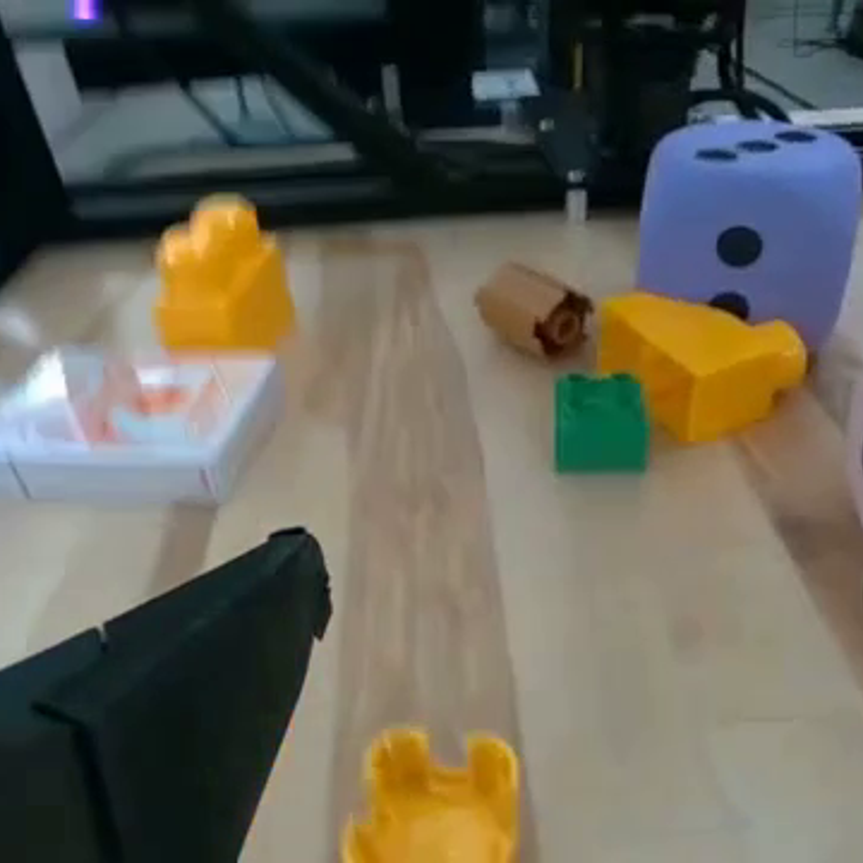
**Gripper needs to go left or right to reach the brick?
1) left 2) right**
1)

